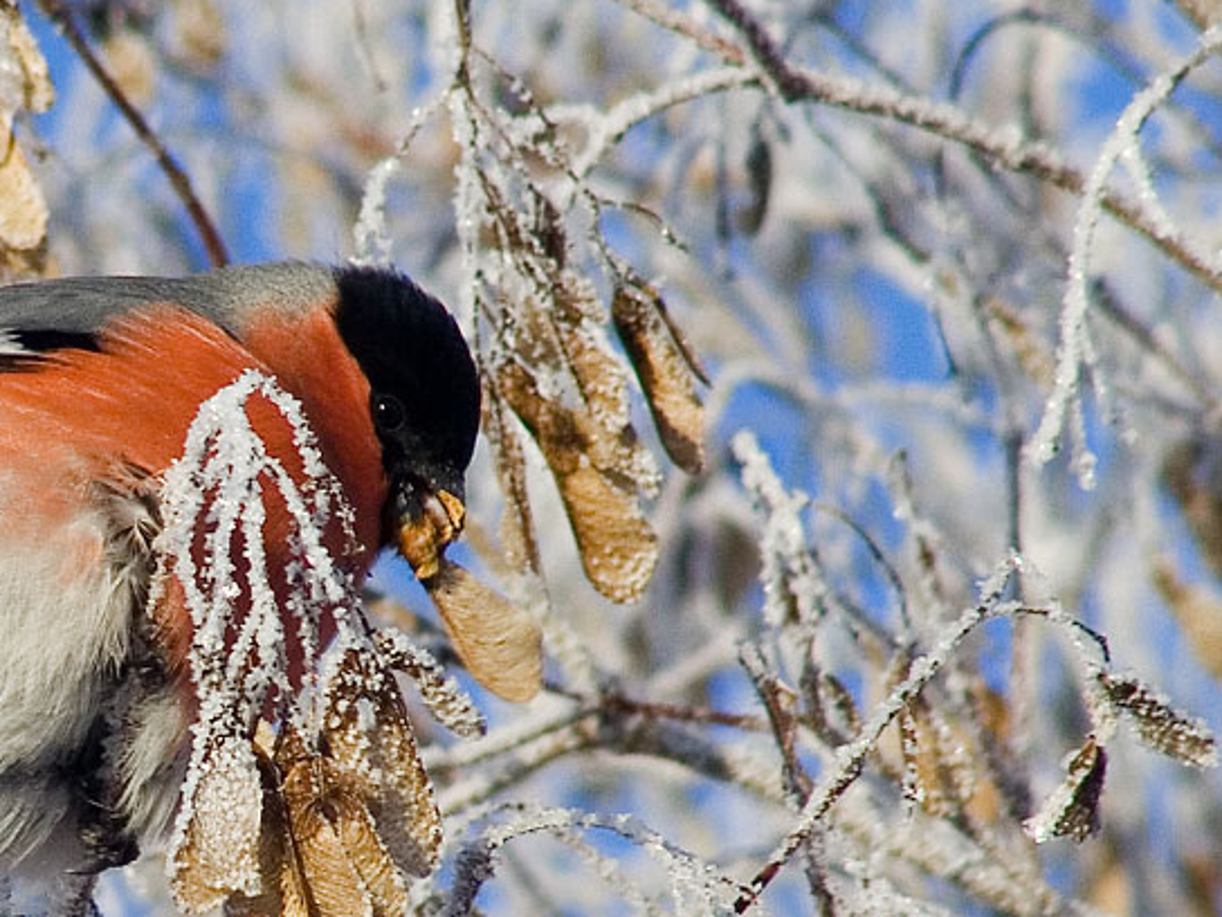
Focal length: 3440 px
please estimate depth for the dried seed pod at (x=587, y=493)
About 0.436 metres.
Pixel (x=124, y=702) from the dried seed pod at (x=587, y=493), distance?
About 0.064 metres.
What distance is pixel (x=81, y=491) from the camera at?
About 0.431 metres.
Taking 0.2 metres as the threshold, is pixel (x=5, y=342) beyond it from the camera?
Yes.
